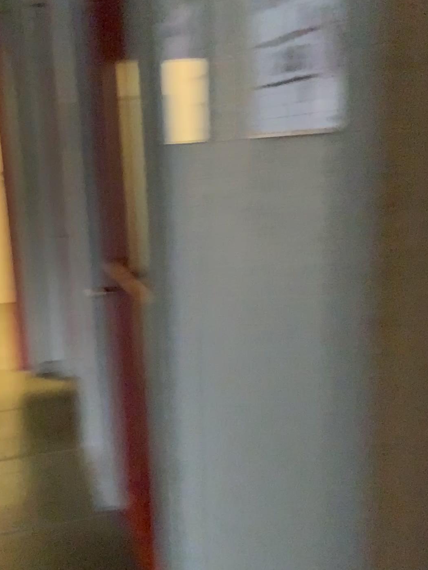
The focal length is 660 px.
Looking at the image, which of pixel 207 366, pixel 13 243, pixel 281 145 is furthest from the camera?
pixel 13 243

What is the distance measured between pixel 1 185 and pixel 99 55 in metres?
2.91

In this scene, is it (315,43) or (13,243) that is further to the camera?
(13,243)

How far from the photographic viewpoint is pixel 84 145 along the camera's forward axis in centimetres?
199

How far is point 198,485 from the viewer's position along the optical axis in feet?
3.53

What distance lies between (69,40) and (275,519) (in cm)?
186

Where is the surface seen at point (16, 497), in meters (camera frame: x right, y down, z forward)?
(-0.87, 0.94, 2.86)

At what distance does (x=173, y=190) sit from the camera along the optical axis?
1.05 m

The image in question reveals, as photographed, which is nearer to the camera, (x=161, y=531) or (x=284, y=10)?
(x=284, y=10)

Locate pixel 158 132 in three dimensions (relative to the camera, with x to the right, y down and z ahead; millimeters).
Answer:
(-92, -251, 1083)

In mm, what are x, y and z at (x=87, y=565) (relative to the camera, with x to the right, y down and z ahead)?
(-462, 1026, 2366)

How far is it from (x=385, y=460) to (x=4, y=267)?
4.06 metres

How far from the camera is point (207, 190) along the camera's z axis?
914 millimetres

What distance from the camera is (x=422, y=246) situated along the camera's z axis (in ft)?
2.00

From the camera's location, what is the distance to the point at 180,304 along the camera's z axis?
1073 millimetres

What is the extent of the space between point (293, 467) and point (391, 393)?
155 mm

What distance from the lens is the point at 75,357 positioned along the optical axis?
268 centimetres

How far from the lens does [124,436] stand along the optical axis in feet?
5.10

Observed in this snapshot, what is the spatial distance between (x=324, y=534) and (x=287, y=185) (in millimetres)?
365

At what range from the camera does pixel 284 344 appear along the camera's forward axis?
2.48 feet

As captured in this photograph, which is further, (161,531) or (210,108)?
(161,531)

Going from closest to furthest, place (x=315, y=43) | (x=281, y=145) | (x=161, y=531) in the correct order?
(x=315, y=43), (x=281, y=145), (x=161, y=531)

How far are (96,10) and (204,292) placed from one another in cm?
84
